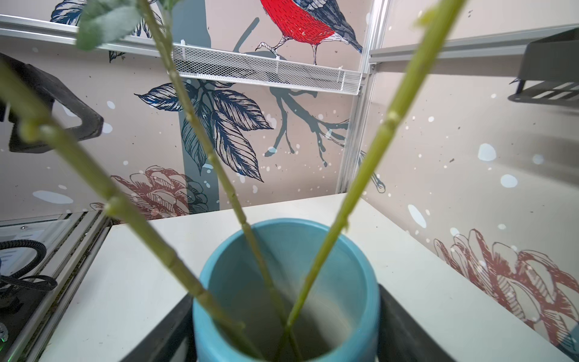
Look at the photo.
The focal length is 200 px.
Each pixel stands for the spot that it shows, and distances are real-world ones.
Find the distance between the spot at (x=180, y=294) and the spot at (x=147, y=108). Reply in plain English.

They're about 39.4 centimeters apart.

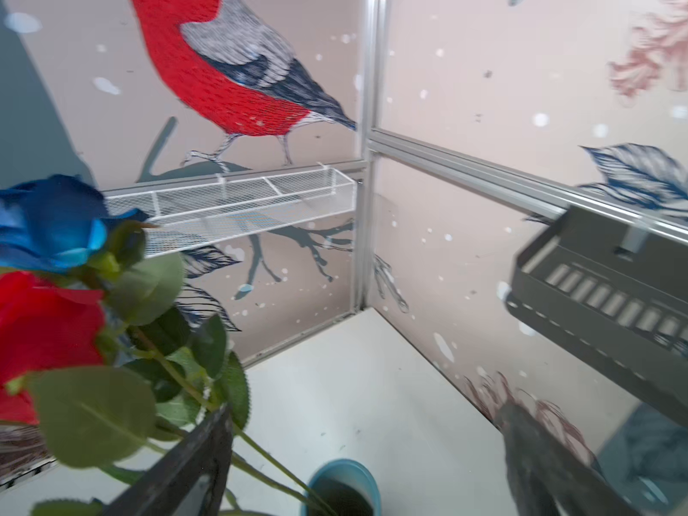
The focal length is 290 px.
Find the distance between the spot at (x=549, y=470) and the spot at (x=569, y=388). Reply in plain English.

They're about 47.7 centimeters apart.

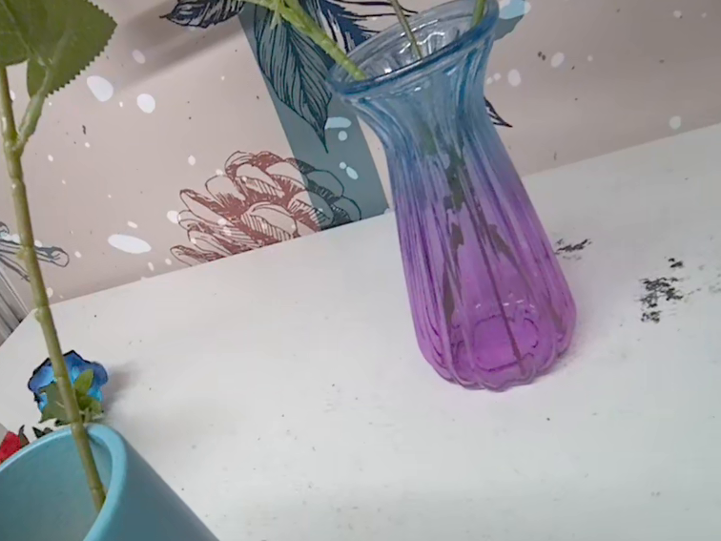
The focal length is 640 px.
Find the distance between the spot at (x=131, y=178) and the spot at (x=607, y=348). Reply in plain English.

They're about 60.1 centimeters apart.

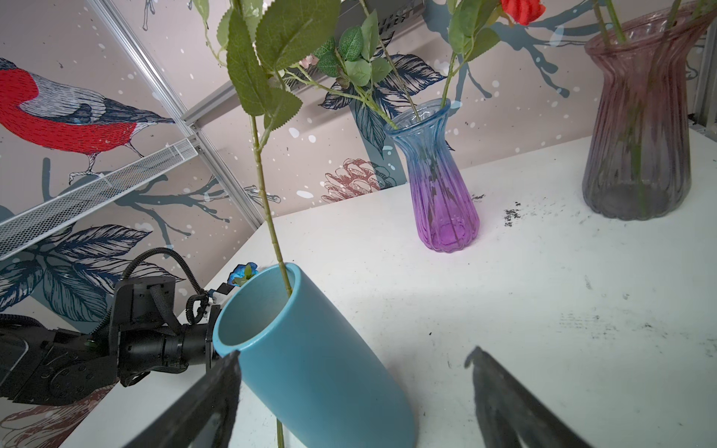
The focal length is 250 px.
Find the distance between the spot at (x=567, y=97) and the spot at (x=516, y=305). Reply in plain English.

They're about 45.5 centimeters apart.

